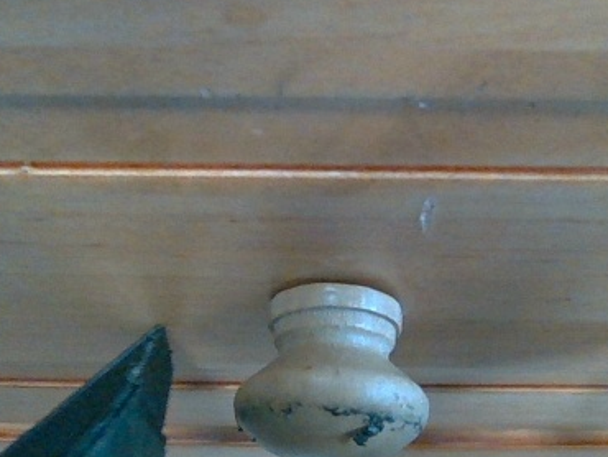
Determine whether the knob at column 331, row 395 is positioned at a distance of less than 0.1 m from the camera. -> Yes.
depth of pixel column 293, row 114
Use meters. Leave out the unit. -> 0.059
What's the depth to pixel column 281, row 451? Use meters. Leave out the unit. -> 0.082
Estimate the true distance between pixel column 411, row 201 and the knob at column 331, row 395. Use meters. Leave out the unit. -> 0.024
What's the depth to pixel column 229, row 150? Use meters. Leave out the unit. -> 0.063
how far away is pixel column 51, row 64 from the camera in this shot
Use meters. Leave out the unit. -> 0.056
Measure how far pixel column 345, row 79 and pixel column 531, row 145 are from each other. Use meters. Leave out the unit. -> 0.019
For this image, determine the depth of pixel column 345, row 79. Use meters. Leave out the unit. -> 0.055
